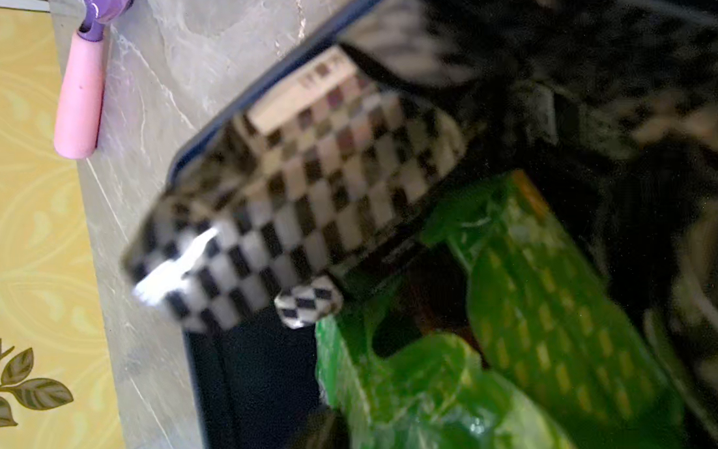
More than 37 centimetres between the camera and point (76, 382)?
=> yes
